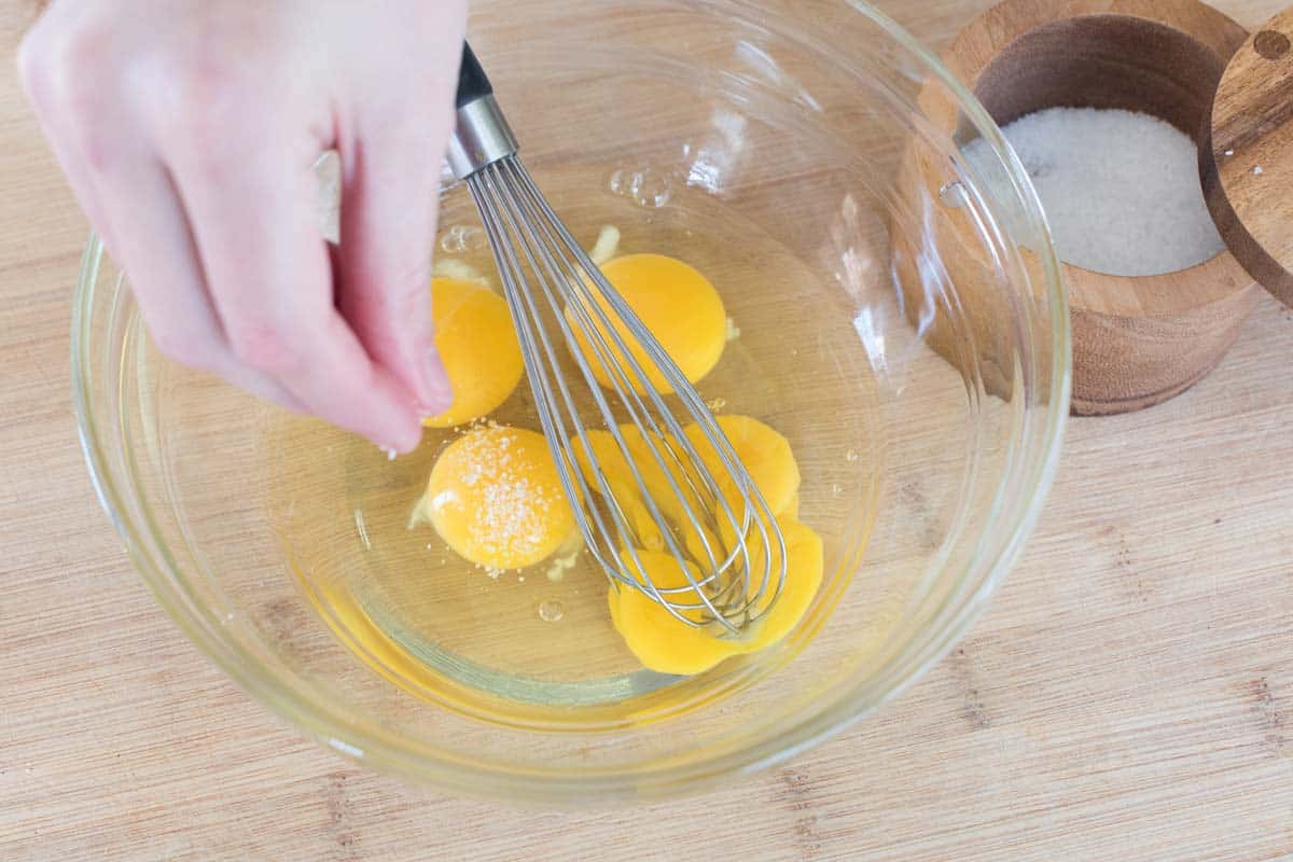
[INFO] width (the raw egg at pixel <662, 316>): 0.04m
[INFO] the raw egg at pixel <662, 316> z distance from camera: 0.41m
